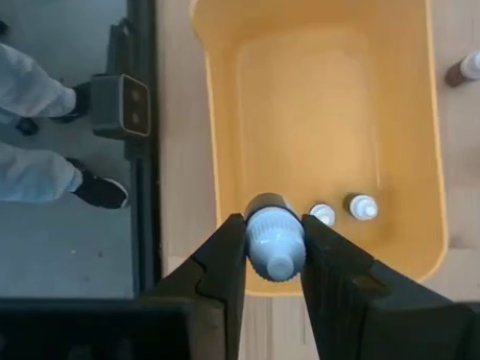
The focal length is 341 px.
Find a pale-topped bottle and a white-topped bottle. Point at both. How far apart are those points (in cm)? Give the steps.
Pale-topped bottle: pixel (274, 242), depth ≈ 8.8 cm
White-topped bottle: pixel (473, 67), depth ≈ 23.1 cm
Offset in the image plane ≈ 17.7 cm
Depth offset = 23.1 − 8.8 = 14.3 cm
Distance = √(offset in the image plane² + depth offset²) = √(17.7² + 14.3²) = 22.8 cm
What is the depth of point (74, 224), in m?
1.118
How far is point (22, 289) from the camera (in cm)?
115.5
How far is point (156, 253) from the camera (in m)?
0.295
